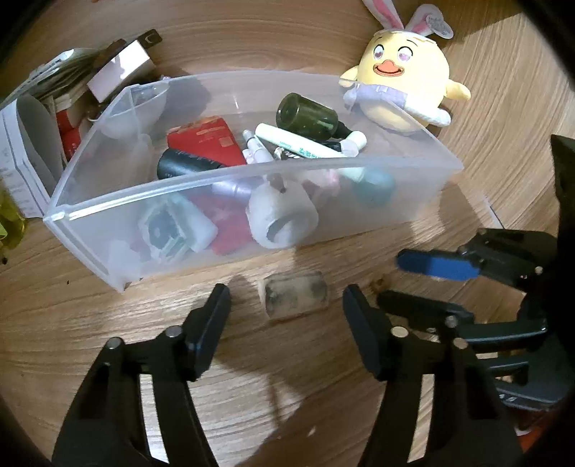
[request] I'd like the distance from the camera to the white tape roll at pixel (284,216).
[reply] 4.5 inches
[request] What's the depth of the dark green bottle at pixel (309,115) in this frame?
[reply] 7.6 inches
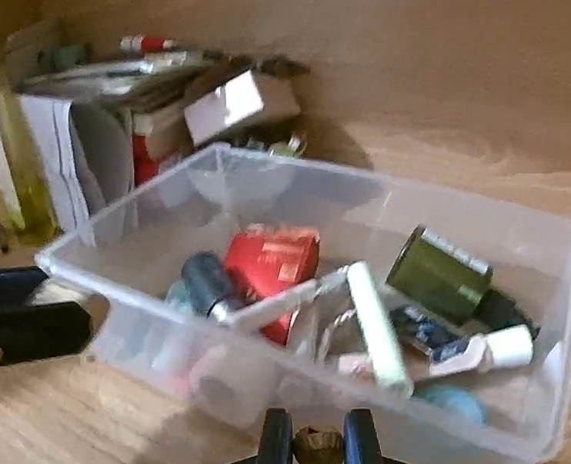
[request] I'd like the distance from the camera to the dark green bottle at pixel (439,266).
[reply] 10.0 inches
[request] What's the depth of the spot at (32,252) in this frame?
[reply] 15.8 inches
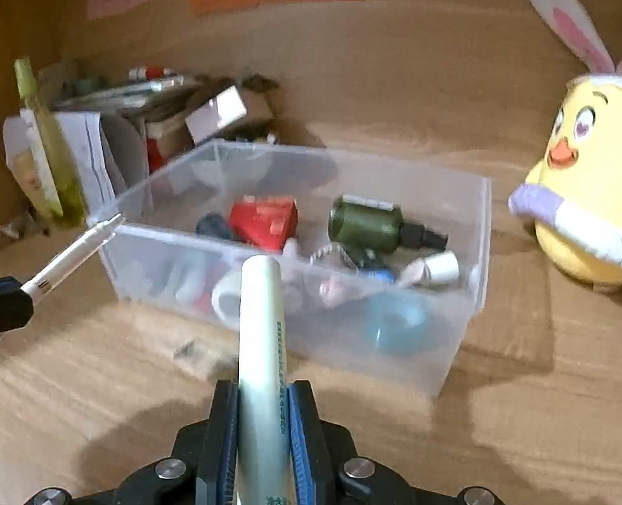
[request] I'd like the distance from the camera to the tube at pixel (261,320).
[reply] 5.2 inches
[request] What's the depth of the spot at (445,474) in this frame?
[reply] 6.6 inches
